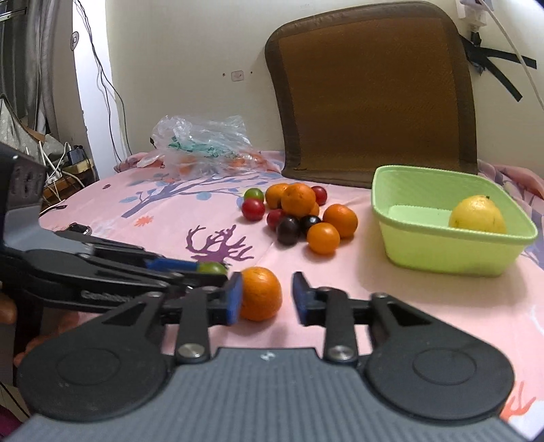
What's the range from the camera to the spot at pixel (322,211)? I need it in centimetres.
32 centimetres.

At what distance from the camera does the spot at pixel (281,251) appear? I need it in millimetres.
252 millimetres.

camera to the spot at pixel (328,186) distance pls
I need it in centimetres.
41 centimetres.

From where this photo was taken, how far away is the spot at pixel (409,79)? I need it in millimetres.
335 millimetres.

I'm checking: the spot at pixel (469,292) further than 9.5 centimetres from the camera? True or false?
True.

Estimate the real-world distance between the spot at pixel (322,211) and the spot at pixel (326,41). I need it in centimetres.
32 centimetres.

